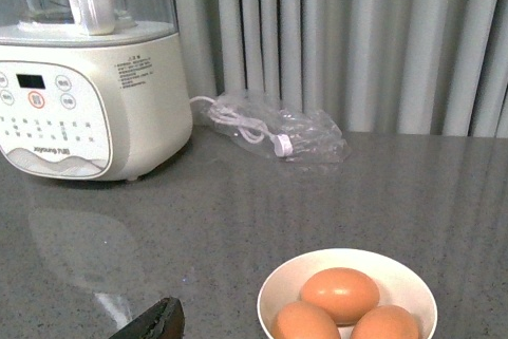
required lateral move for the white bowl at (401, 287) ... Right
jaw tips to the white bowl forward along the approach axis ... 6.6 in
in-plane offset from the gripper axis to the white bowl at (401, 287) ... Right by 2.3 in, then down by 5.1 in
